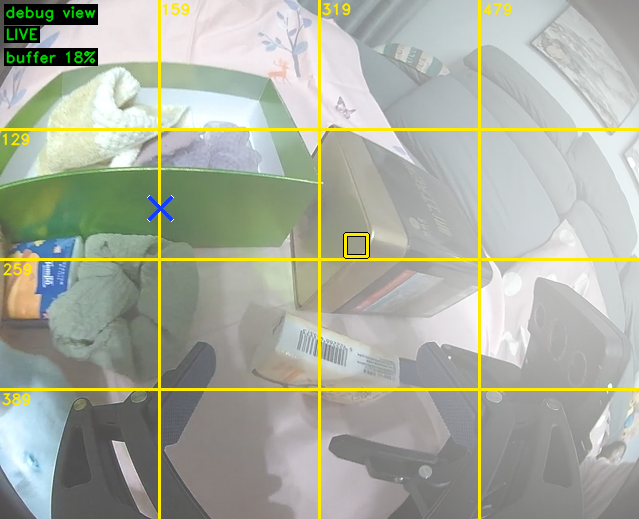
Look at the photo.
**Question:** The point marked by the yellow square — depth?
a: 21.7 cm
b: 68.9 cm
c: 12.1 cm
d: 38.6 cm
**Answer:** c

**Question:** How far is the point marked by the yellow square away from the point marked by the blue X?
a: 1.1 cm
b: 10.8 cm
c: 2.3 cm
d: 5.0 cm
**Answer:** b

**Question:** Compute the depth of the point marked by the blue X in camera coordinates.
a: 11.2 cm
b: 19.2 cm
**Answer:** a

